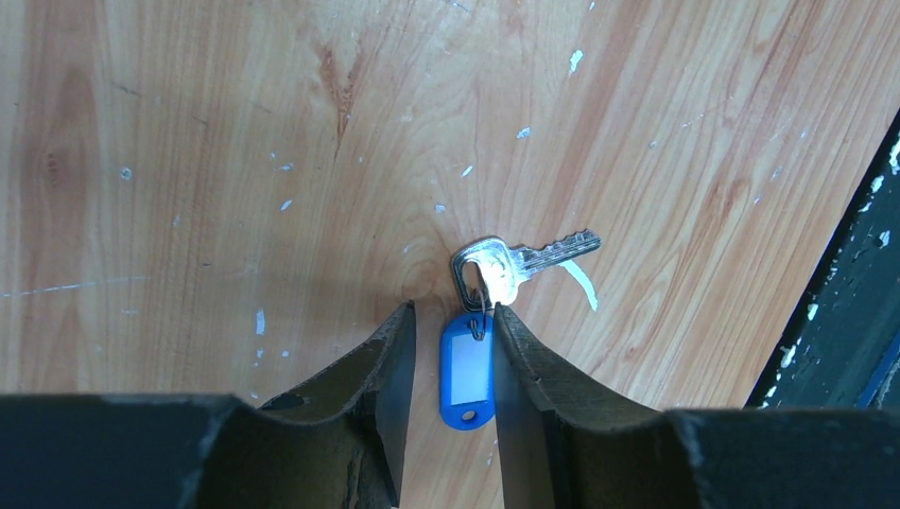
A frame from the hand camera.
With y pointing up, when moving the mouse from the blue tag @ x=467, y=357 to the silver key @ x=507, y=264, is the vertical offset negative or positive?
positive
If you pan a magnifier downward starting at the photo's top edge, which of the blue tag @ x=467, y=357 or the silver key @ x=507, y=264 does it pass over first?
the silver key
